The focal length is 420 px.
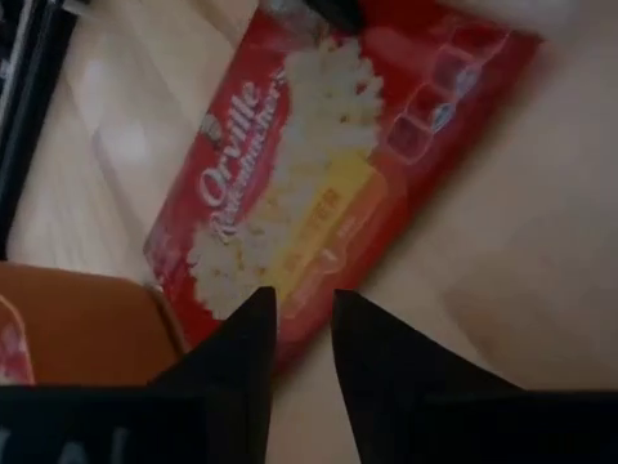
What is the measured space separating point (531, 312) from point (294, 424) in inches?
3.73

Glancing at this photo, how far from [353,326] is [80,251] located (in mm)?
295

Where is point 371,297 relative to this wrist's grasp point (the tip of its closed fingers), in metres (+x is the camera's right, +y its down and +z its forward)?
(0.020, 0.001, 0.030)

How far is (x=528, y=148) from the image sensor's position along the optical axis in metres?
0.112

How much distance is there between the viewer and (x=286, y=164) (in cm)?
15.3

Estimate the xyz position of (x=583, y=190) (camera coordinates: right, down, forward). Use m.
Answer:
(0.065, -0.010, 0.104)

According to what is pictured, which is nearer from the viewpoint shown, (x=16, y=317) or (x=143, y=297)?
(x=16, y=317)

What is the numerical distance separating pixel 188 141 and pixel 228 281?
87 millimetres

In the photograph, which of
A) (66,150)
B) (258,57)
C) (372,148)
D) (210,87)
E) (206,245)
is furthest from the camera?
(66,150)

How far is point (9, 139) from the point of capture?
410 millimetres

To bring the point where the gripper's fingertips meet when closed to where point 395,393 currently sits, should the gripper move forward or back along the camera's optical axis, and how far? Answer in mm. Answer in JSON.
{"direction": "back", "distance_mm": 42}

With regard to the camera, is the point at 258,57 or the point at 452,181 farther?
the point at 258,57

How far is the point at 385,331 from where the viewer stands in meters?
0.079

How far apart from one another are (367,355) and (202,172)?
0.423ft

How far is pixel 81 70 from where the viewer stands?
12.89 inches

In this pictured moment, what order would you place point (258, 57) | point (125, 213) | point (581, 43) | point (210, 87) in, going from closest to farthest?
point (581, 43), point (258, 57), point (210, 87), point (125, 213)

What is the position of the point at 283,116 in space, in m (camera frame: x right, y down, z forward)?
(-0.010, -0.042, 0.154)

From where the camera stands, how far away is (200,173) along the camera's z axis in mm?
185

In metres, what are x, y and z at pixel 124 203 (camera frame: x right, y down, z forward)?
(-0.121, -0.019, 0.264)

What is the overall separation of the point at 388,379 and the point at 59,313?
0.162 m

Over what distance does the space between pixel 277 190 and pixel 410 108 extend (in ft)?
0.183

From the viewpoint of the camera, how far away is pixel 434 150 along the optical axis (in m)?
0.120

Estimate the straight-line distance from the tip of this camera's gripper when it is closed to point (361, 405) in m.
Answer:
0.030

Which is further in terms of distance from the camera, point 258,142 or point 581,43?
point 258,142

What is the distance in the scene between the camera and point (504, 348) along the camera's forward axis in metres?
0.113

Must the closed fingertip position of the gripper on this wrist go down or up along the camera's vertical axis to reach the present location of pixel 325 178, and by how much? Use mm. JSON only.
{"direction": "up", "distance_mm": 38}

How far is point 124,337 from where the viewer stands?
191 mm
